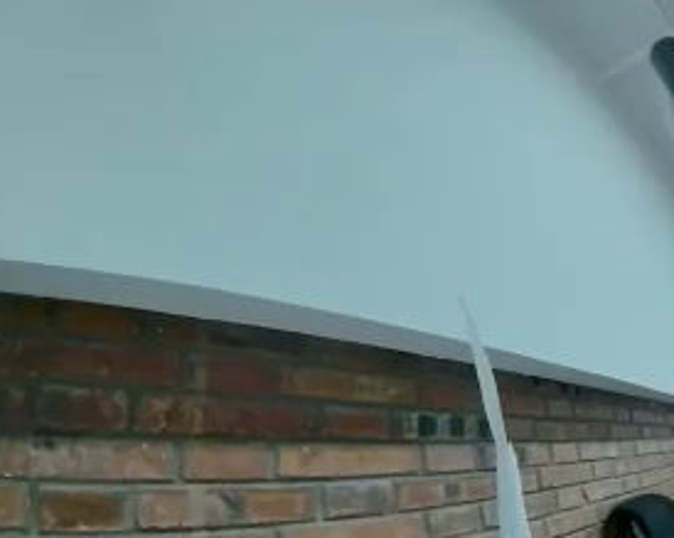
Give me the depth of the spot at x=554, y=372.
63.5cm
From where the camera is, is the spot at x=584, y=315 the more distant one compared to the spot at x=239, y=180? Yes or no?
yes
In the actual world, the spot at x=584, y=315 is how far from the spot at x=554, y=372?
16.0cm
